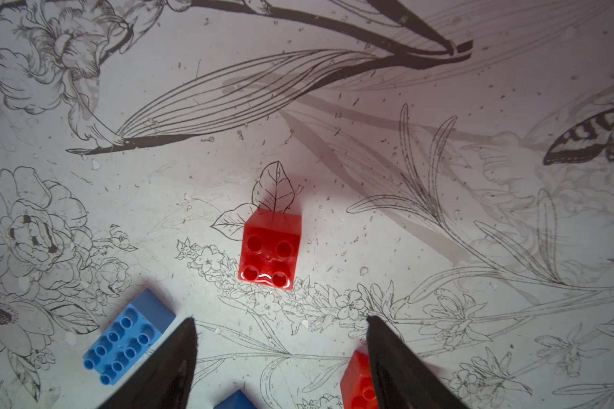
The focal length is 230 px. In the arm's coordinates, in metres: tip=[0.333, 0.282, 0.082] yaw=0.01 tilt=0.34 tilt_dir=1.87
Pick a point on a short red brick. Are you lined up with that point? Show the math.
Short red brick: at (270, 247)
Where the gripper would land: (287, 291)
Error right in the picture ~ -0.010 m
Error up in the picture ~ 0.022 m
Picture right, in the arm's axes = (cos(yaw), sin(yaw)) = (cos(0.01), sin(0.01)) = (1.000, 0.010)
Picture up, in the arm's axes = (-sin(yaw), cos(yaw)) = (-0.010, 1.000)
Move = error right * picture right + error up * picture up = -0.010 * (1.000, 0.010) + 0.022 * (-0.010, 1.000) = (-0.010, 0.022) m
Goal = tip + move = (0.333, 0.282) + (-0.010, 0.022) = (0.323, 0.304) m
Length of the move = sqrt((-0.010)**2 + 0.022**2) = 0.024 m
Lined up (within 0.02 m)? 0.024 >= 0.02, so no
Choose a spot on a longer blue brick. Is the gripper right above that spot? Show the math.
Longer blue brick: at (128, 336)
Where the gripper would land: (287, 291)
Error right in the picture ~ -0.117 m
Error up in the picture ~ -0.052 m
Picture right, in the arm's axes = (cos(yaw), sin(yaw)) = (cos(0.01), sin(0.01)) = (1.000, 0.010)
Picture up, in the arm's axes = (-sin(yaw), cos(yaw)) = (-0.010, 1.000)
Move = error right * picture right + error up * picture up = -0.117 * (1.000, 0.010) + (-0.052) * (-0.010, 1.000) = (-0.116, -0.053) m
Goal = tip + move = (0.333, 0.282) + (-0.116, -0.053) = (0.217, 0.229) m
Length of the move = sqrt((-0.116)**2 + (-0.053)**2) = 0.128 m
Lined up (within 0.02 m)? 0.128 >= 0.02, so no
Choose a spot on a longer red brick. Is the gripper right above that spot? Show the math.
Longer red brick: at (357, 382)
Where the gripper would land: (287, 291)
Error right in the picture ~ 0.047 m
Error up in the picture ~ -0.072 m
Picture right, in the arm's axes = (cos(yaw), sin(yaw)) = (cos(0.01), sin(0.01)) = (1.000, 0.010)
Picture up, in the arm's axes = (-sin(yaw), cos(yaw)) = (-0.010, 1.000)
Move = error right * picture right + error up * picture up = 0.047 * (1.000, 0.010) + (-0.072) * (-0.010, 1.000) = (0.048, -0.072) m
Goal = tip + move = (0.333, 0.282) + (0.048, -0.072) = (0.381, 0.210) m
Length of the move = sqrt(0.048**2 + (-0.072)**2) = 0.087 m
Lined up (within 0.02 m)? 0.087 >= 0.02, so no
